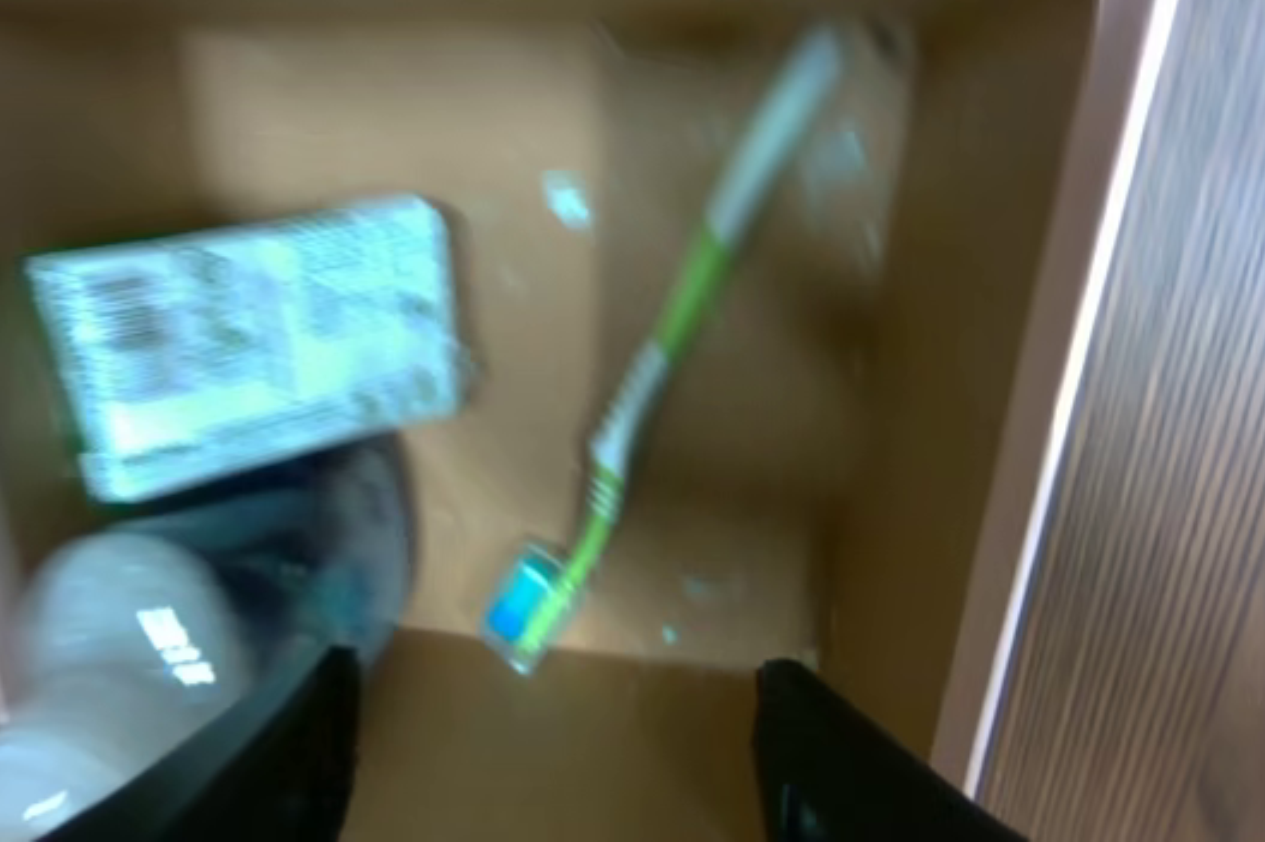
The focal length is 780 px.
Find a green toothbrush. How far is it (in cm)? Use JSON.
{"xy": [529, 615], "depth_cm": 24.4}
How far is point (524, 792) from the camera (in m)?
0.189
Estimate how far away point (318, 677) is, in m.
0.083
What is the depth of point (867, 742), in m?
0.069
